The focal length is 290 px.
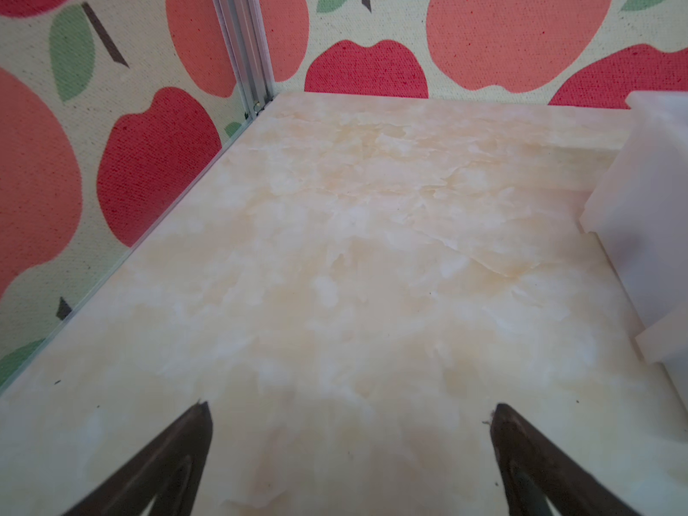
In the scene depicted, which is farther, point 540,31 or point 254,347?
point 540,31

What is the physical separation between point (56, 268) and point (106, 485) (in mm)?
251

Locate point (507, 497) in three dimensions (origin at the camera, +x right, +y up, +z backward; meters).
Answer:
(0.048, -0.066, -0.085)

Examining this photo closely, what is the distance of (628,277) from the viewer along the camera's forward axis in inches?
6.77

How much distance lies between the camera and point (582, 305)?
0.567 ft

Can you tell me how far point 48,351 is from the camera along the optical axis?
178 mm

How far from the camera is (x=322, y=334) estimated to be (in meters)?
0.173

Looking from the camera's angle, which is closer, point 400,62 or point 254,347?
point 254,347

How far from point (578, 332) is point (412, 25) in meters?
0.368

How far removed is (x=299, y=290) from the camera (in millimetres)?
194

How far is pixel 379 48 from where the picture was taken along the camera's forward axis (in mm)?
378

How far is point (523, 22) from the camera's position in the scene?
324 millimetres

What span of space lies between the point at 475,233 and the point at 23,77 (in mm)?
337

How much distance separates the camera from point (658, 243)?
0.149 meters

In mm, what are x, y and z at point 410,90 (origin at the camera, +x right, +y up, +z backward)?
(94, 222, -402)

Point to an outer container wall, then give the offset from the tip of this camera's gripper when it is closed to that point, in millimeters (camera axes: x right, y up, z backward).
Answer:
(679, 245), offset (162, 55, -41)

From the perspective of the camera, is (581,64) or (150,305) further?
(581,64)

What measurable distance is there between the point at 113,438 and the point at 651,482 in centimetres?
24.5
